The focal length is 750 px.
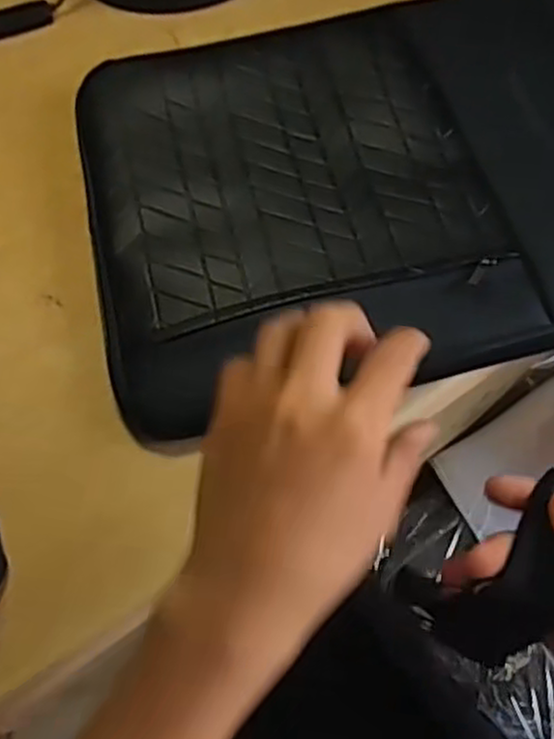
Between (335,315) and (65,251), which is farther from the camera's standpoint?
(65,251)

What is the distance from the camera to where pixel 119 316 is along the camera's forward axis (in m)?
0.417

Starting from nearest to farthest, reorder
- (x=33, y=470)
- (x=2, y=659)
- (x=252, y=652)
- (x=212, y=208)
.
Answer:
(x=252, y=652)
(x=2, y=659)
(x=33, y=470)
(x=212, y=208)

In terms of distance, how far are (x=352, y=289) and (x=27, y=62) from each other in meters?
0.329

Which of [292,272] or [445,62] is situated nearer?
[292,272]

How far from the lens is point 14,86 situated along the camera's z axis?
559 mm

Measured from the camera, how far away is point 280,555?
26.6 cm

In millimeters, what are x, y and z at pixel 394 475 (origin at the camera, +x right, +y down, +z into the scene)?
(50, 44, 306)

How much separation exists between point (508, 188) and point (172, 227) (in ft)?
0.638

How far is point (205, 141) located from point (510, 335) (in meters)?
0.224

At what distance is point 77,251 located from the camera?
0.468m

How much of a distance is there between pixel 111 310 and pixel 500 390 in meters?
0.268

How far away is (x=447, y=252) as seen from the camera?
1.345ft

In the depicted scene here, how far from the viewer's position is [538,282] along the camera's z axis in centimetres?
39.0

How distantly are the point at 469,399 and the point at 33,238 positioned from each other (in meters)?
0.296

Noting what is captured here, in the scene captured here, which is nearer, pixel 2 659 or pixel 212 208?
pixel 2 659

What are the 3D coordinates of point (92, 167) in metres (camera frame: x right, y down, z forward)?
(-0.109, -0.120, 0.476)

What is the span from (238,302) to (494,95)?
0.211 metres

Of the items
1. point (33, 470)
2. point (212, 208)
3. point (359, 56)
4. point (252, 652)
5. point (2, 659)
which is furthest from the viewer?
point (359, 56)

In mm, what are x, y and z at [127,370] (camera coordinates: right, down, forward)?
(-77, 2, 407)

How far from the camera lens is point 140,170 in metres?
0.462

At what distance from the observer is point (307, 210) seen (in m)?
0.437

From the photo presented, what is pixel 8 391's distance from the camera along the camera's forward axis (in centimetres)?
42.2
